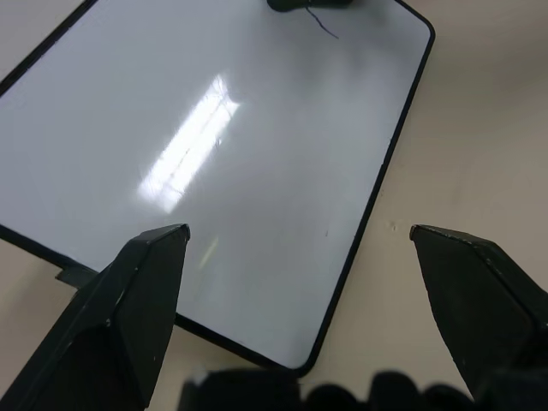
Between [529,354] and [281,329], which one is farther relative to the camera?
[281,329]

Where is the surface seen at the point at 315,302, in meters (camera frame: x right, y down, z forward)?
(0.023, 0.053, 0.188)

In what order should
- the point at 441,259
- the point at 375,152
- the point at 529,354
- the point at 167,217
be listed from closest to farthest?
the point at 529,354, the point at 441,259, the point at 167,217, the point at 375,152

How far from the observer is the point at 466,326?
0.249 feet

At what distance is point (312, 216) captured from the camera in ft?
0.662

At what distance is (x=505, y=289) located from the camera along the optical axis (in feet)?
0.215

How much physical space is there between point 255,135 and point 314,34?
94 mm

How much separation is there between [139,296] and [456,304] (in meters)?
0.072

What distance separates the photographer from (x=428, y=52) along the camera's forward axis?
0.266 m

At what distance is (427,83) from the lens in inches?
10.14

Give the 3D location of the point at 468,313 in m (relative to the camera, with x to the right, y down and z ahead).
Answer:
(0.044, 0.024, 0.075)

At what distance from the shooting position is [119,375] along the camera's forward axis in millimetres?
64

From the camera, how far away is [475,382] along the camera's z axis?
73 mm

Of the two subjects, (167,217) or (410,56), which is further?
(410,56)

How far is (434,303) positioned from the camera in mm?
90

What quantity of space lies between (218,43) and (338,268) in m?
0.157

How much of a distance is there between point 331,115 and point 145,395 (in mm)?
195

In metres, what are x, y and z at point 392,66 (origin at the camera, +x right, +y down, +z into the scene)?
(0.089, -0.106, 0.252)

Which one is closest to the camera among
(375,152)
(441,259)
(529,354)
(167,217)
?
(529,354)

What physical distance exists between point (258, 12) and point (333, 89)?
2.85 inches

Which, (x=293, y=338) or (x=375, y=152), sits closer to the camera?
(x=293, y=338)

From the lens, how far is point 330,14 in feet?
0.803

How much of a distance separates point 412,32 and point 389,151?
0.112 meters
